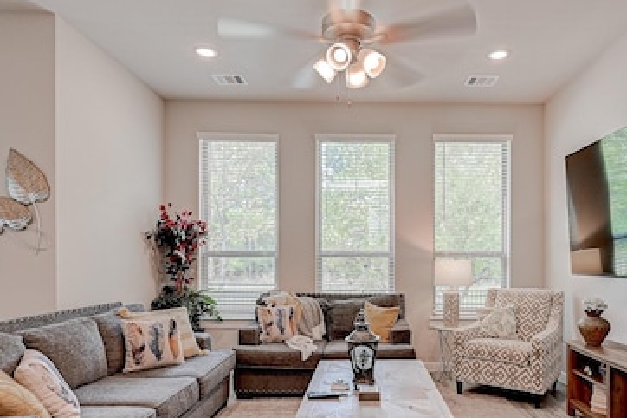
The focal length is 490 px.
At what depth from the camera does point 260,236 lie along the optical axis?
216 inches

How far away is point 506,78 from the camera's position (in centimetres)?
461

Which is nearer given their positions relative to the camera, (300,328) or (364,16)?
(364,16)

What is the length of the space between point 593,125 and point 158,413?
13.3ft

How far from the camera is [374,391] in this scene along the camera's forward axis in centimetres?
264

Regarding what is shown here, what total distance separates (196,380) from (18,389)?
50.5 inches

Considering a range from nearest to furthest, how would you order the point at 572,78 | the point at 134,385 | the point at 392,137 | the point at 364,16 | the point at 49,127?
the point at 364,16 < the point at 134,385 < the point at 49,127 < the point at 572,78 < the point at 392,137

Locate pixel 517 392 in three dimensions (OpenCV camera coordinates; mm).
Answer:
(1841, 1658, 4115)

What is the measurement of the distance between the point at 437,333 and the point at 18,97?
4276 mm

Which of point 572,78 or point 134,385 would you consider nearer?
point 134,385

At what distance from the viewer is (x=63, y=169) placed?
3735 millimetres

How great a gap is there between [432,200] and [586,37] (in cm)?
219

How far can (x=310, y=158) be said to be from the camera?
548cm

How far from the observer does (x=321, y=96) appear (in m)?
5.25

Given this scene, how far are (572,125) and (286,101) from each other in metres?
2.95

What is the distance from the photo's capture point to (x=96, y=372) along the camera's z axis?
3.24m

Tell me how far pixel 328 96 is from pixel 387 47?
9.07 ft

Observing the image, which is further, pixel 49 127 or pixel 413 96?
pixel 413 96

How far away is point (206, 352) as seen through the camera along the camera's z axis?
399 cm

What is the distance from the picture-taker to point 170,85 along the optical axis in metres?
5.18

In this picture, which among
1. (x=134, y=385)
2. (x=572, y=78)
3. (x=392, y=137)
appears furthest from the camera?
(x=392, y=137)

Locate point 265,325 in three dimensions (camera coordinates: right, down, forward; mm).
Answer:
(-424, 1095, 4533)

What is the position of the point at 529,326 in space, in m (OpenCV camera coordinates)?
(2.03, 1.11, 4.33)
